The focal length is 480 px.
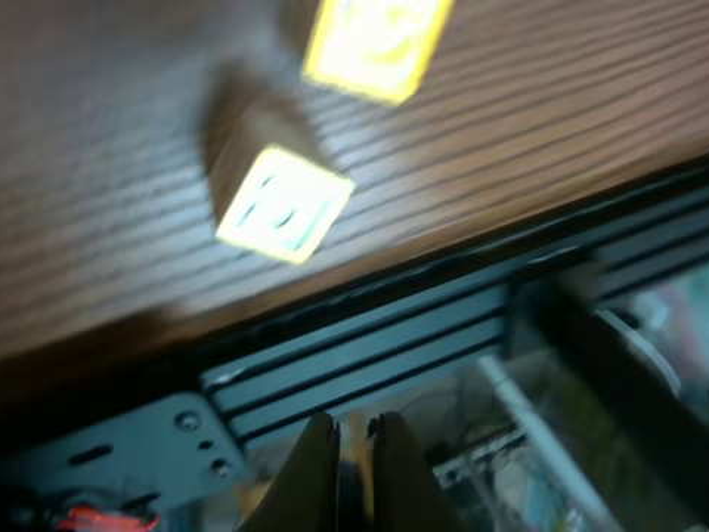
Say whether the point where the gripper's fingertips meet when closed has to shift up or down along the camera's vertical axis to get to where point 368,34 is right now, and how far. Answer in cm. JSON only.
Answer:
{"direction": "up", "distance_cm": 8.7}

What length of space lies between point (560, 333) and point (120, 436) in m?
0.181

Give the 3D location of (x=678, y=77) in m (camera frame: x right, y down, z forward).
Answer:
(0.128, -0.074, 0.189)

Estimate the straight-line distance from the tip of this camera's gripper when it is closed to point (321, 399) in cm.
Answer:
11.5

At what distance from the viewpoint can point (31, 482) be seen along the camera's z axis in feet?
0.554

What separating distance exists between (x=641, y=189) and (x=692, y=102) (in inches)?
1.54

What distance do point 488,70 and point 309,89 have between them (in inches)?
2.41

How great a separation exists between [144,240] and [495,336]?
154 millimetres

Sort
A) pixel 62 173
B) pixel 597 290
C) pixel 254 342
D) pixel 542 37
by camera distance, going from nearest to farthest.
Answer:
1. pixel 62 173
2. pixel 542 37
3. pixel 254 342
4. pixel 597 290

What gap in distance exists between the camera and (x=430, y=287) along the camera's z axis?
190 mm

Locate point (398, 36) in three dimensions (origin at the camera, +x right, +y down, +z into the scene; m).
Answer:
(0.010, -0.053, 0.111)

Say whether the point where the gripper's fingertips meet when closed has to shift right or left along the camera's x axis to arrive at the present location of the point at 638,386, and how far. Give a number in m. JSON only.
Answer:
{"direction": "right", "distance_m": 0.102}

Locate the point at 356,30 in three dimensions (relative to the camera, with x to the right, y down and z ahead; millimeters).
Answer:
(0, -53, 108)

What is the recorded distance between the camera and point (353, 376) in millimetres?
206

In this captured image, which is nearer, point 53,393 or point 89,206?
point 89,206

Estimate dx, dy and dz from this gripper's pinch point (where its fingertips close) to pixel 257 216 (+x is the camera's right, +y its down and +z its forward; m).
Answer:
(-0.025, -0.047, 0.035)

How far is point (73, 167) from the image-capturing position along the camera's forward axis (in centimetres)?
13.6

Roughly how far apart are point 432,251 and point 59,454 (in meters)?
0.161

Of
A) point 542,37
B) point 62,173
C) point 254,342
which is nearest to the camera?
point 62,173

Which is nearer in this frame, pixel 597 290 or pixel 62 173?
pixel 62 173

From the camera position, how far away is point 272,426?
207mm

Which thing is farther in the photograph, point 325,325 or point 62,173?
point 325,325

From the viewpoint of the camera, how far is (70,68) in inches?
4.76

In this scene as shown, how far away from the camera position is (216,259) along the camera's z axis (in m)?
0.170

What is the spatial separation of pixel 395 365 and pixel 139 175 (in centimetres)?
12.8

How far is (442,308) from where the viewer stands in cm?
19.8

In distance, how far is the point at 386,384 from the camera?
21.6cm
